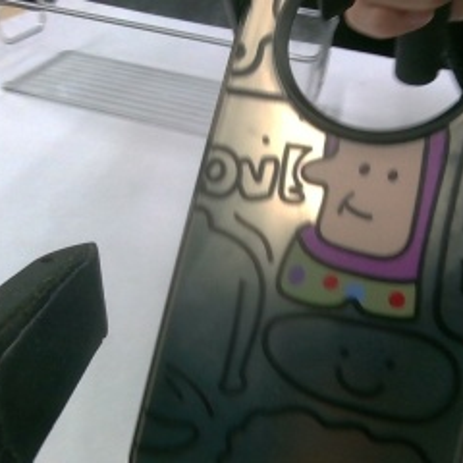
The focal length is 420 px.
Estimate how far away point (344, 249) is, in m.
0.106
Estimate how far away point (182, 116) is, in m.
0.331
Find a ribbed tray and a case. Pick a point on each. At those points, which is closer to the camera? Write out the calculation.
Ribbed tray: pixel (118, 81), depth ≈ 35.7 cm
Case: pixel (313, 384), depth ≈ 10.3 cm
Depths: 10.3 < 35.7
Answer: case
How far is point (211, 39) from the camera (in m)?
0.269
